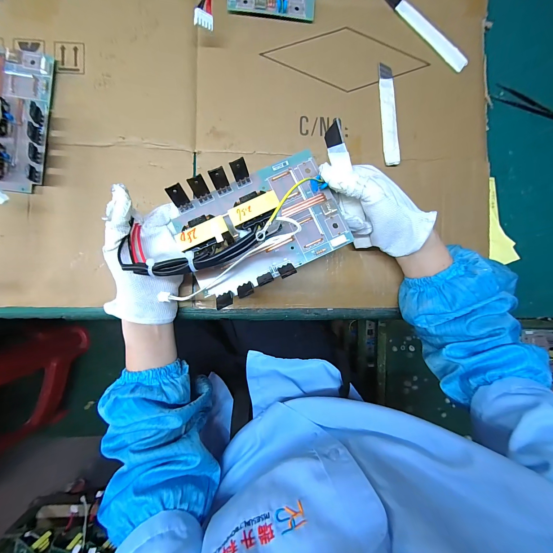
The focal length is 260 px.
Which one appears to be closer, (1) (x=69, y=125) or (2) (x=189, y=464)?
(2) (x=189, y=464)

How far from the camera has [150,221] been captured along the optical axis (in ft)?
0.92

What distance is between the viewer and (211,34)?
338mm

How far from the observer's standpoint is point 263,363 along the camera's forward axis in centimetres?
42.8

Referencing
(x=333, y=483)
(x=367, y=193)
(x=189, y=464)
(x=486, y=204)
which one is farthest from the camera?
(x=486, y=204)

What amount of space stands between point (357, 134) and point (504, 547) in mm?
413

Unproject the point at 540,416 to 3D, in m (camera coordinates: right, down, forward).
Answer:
(0.239, 0.127, 0.234)

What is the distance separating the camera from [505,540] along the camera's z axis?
0.575ft

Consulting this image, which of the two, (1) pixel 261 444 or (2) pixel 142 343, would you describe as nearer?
(2) pixel 142 343

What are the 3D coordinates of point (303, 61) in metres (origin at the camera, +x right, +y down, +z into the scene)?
(0.036, -0.286, 0.345)

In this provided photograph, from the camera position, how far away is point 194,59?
338 millimetres

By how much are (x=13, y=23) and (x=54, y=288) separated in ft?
1.09

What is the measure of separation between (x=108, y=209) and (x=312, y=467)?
0.984ft

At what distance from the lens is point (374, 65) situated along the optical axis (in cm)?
35.0

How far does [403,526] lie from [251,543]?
109mm

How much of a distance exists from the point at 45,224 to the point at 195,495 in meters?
0.36

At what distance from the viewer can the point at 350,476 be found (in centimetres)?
21.4

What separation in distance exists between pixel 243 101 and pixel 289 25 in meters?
0.12

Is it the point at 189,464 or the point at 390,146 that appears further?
the point at 390,146

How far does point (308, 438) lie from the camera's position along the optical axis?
1.052 ft

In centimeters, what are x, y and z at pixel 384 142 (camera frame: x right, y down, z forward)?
(14.5, -17.9, 34.7)

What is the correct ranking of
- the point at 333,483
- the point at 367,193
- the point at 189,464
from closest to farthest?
the point at 333,483 → the point at 367,193 → the point at 189,464

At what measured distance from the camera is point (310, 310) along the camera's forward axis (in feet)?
1.14
